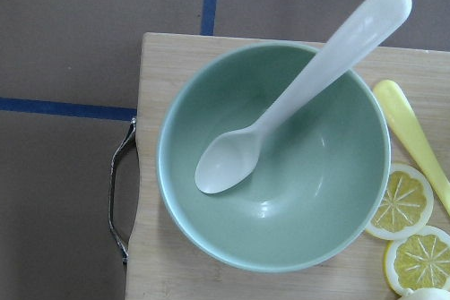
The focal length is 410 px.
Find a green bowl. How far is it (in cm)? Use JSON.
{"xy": [311, 195], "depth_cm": 28.7}
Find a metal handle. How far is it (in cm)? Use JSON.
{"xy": [127, 143], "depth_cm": 33.2}
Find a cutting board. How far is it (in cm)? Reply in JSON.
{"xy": [187, 298], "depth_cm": 32.9}
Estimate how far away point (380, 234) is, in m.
0.317
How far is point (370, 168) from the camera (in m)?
0.256
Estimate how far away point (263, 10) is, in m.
0.320
